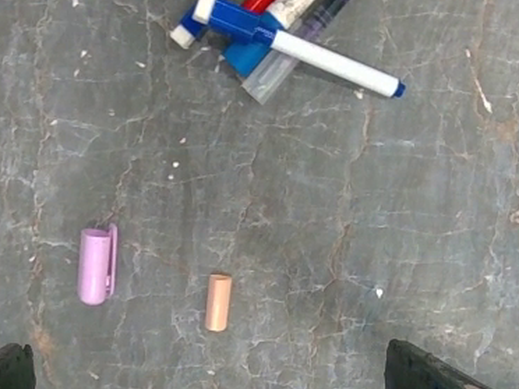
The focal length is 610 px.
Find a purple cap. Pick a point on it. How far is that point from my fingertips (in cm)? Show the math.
Where the fingertips would meet: at (206, 354), depth ≈ 14.9 cm
Purple cap: at (99, 241), depth ≈ 32.6 cm
Forward = object depth - fingertip depth = 32.6 - 14.9 = 17.7 cm
Right of the fingertips ≈ -6.0 cm
Down from the fingertips ≈ -3.9 cm
Straight-line distance = √(forward² + right² + down²) = √(17.7² + (-6.0)² + (-3.9)²) = 19.1 cm
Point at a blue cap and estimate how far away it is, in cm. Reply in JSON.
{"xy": [247, 50], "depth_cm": 30.2}
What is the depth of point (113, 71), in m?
0.325
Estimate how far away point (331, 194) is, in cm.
32.5
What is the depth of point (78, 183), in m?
0.341
